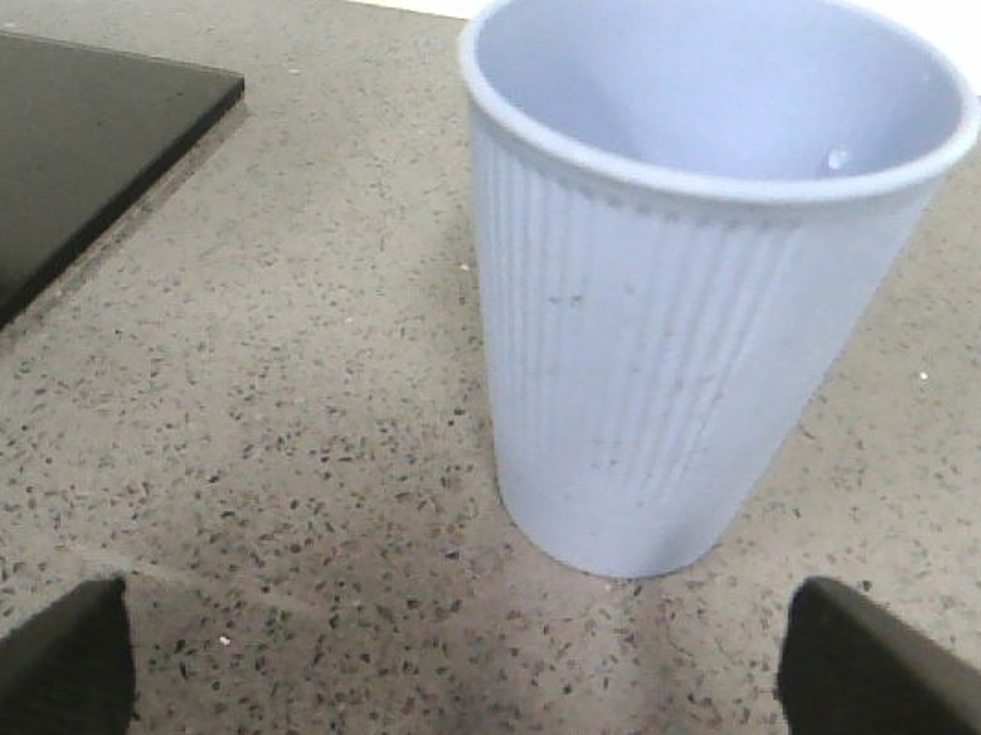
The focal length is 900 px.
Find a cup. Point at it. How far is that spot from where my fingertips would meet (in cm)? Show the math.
Where the fingertips would meet: pixel (482, 645), depth ≈ 11.7 cm
Cup: pixel (711, 157), depth ≈ 18.4 cm
Forward = object depth - fingertip depth = 18.4 - 11.7 = 6.7 cm
Right of the fingertips ≈ 4.8 cm
Down from the fingertips ≈ -8.1 cm
Total distance = √(forward² + right² + down²) = √(6.7² + 4.8² + (-8.1)²) = 11.6 cm
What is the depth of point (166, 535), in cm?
20.6
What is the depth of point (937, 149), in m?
0.13
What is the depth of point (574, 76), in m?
0.18
